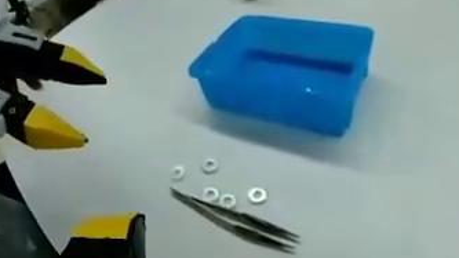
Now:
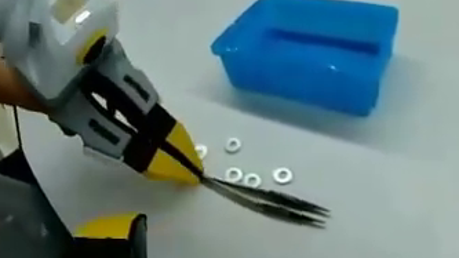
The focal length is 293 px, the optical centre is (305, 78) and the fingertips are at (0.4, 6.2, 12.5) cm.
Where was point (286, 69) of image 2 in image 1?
[260, 92]
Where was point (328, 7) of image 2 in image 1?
[304, 29]
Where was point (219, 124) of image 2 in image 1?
[197, 145]
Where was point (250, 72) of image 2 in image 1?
[227, 94]
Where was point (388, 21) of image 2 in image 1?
[363, 41]
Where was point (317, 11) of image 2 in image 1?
[294, 33]
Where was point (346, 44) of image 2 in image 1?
[322, 65]
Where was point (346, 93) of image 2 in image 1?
[320, 113]
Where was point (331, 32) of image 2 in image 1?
[307, 53]
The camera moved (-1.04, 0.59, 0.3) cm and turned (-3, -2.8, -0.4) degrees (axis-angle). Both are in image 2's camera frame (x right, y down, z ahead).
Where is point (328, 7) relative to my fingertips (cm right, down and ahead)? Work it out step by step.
In image 1: (304, 29)
Lens distortion: small
With the camera's turn undone = (304, 29) rotated by (3, 2.8, 0.4) degrees = (319, 13)
Parallax in x = 319 - 328 = -9 px, too small to triangulate
Estimated depth ≈ 32.8 cm
Right of the camera ≈ 2.7 cm
Down from the camera ≈ -8.2 cm
From the fingertips = (right, down, depth) - fingertips = (2.7, -8.2, 32.8) - (0.4, 6.2, 12.5) = (2.3, -14.4, 20.3) cm
Would closing now pinch that exact spot? no
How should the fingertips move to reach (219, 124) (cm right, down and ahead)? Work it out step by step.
In image 1: (197, 145)
Lens distortion: small
With the camera's turn undone = (197, 145) rotated by (3, 2.8, 0.4) degrees = (214, 127)
Parallax in x = 214 - 219 = -5 px, too small to triangulate
Estimated depth ≈ 27.3 cm
Right of the camera ≈ -8.3 cm
Down from the camera ≈ 4.5 cm
From the fingertips = (right, down, depth) - fingertips = (-8.3, 4.5, 27.3) - (0.4, 6.2, 12.5) = (-8.7, -1.7, 14.8) cm
Would closing now pinch that exact spot? no
